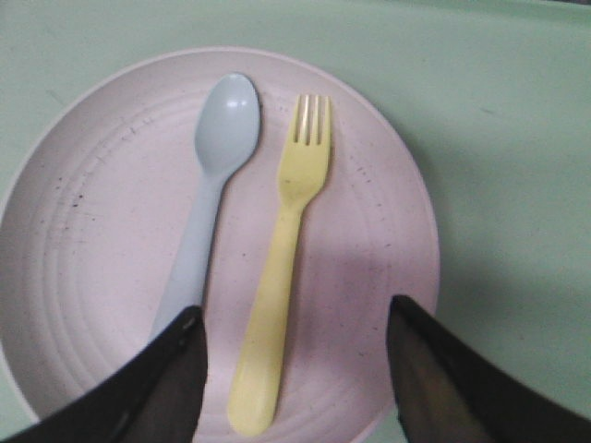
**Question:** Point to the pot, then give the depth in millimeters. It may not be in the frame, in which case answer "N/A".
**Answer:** N/A

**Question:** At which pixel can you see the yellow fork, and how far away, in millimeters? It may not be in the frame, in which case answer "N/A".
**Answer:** (x=282, y=259), 215 millimetres

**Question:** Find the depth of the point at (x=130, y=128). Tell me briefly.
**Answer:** 238 millimetres.

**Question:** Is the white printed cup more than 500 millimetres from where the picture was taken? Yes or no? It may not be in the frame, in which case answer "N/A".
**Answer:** N/A

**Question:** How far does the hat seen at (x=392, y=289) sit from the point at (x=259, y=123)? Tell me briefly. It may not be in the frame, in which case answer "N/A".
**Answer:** N/A

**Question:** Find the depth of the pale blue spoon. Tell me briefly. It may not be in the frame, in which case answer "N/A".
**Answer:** 223 millimetres or so.

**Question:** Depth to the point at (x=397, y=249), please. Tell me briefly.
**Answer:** 217 millimetres from the camera.

